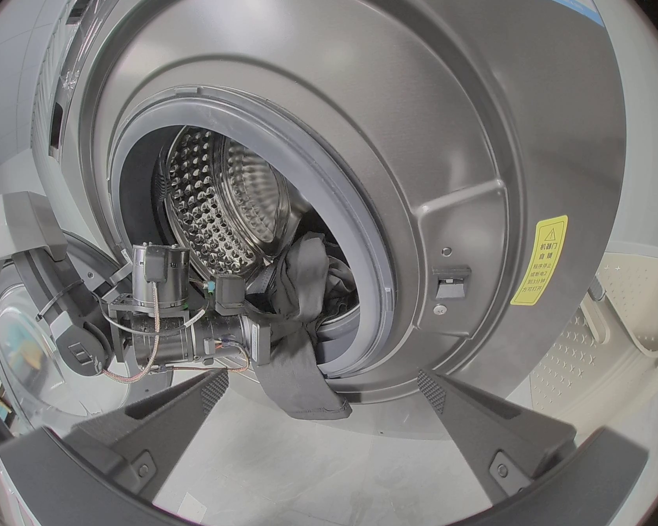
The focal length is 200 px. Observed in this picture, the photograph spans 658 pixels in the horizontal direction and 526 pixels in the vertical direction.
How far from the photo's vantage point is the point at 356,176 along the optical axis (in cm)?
9.0

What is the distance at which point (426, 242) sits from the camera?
10.0cm

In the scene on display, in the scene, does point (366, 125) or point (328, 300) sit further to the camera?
point (328, 300)

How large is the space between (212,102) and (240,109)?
19 mm

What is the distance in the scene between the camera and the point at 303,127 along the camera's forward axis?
0.268 feet

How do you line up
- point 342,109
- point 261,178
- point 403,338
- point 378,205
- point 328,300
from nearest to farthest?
point 342,109 → point 378,205 → point 403,338 → point 328,300 → point 261,178

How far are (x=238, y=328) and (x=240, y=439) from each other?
1.619 feet

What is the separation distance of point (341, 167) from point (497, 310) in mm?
120

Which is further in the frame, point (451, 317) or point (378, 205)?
point (451, 317)

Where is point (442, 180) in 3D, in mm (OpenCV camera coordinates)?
(49, -36, 79)

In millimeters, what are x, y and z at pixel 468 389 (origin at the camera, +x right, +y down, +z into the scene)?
(56, 49, 63)

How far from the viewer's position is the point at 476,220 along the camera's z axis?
0.271ft

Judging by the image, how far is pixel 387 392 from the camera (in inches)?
8.19

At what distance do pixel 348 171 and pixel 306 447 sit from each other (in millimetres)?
575

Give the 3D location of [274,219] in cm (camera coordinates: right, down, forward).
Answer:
(-12.6, -10.2, 46.1)

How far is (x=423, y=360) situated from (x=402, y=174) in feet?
0.493

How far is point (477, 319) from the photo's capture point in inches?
4.44

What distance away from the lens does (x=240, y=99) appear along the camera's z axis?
0.077 metres

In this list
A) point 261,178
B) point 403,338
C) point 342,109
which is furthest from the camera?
point 261,178

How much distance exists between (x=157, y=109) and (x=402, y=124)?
0.466 feet

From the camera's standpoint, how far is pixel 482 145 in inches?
2.49

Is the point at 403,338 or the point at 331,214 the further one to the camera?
the point at 403,338

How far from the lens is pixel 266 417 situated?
1.535 ft
